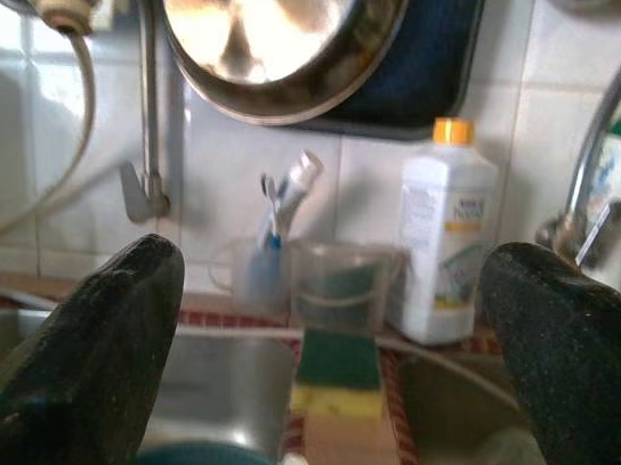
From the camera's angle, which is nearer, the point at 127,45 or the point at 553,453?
the point at 553,453

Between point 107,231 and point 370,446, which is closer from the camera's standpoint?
point 370,446

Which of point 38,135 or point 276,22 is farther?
point 38,135

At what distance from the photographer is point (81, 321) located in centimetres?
6.2

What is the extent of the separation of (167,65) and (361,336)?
0.38 meters

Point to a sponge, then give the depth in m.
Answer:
(333,373), 0.364 m

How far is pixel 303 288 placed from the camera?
46.2 cm

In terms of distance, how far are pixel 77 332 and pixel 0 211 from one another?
63.9 centimetres

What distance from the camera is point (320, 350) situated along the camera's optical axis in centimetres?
39.6

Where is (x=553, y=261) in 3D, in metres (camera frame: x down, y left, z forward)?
(0.005, -0.045, 0.087)

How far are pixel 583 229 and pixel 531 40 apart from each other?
215 mm

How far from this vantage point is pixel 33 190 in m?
0.57

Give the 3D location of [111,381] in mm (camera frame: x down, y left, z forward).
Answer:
(21, 27, 62)

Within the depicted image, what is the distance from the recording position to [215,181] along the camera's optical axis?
0.56 meters

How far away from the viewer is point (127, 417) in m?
0.07

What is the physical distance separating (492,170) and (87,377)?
46.5 centimetres

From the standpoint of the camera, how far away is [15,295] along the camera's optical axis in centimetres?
51.4

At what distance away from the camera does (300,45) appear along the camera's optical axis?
0.44 metres
